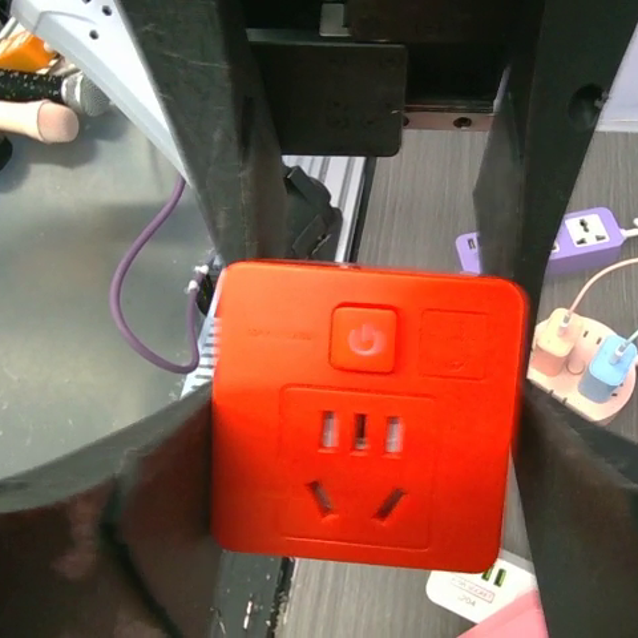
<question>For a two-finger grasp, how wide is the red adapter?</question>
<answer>2 in</answer>
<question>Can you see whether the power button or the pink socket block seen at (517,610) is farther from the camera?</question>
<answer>the pink socket block</answer>
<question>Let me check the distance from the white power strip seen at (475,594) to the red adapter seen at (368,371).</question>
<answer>14 in</answer>
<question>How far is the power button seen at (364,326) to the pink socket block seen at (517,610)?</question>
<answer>14 in</answer>
